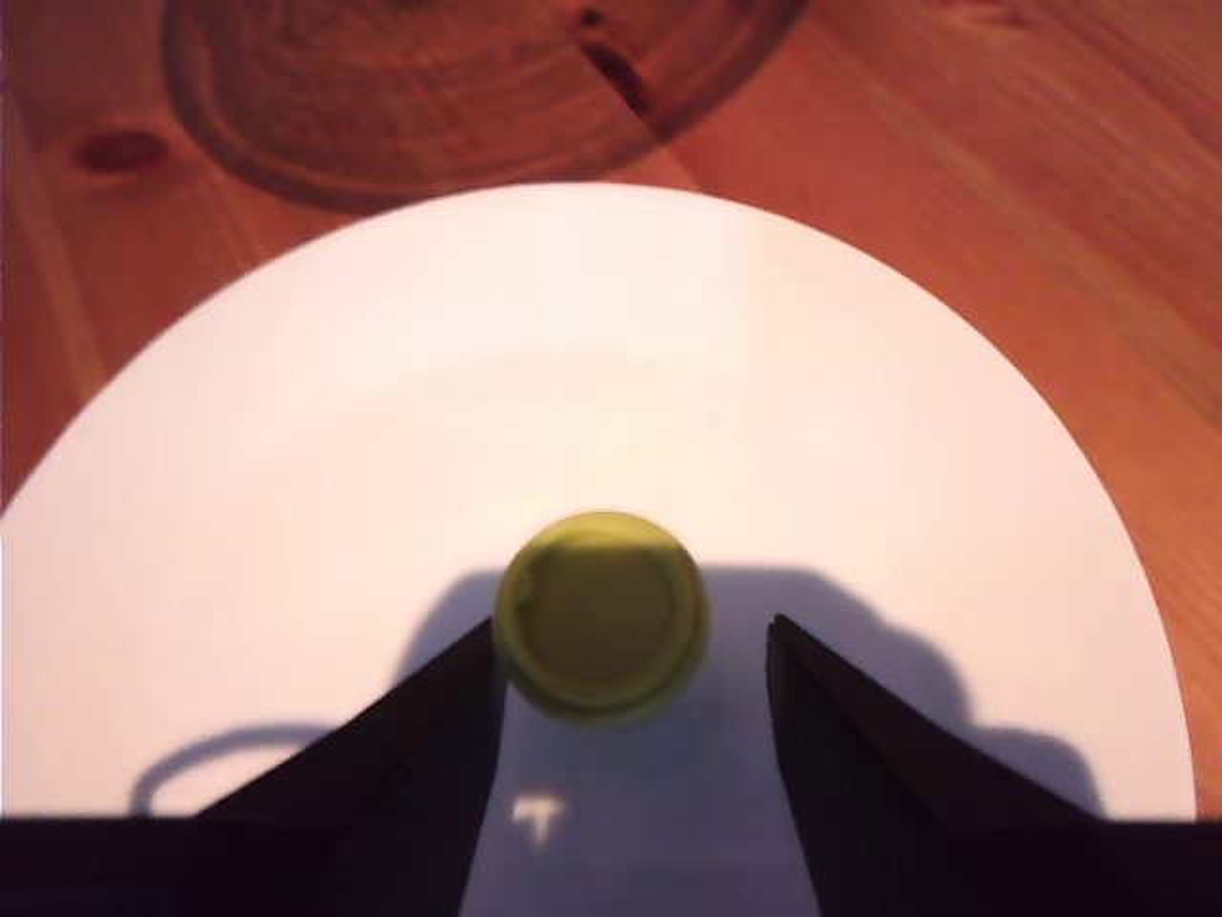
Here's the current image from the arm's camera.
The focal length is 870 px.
The capsule is roughly 0.030 m across.
The capsule is at a depth of 0.122 m.
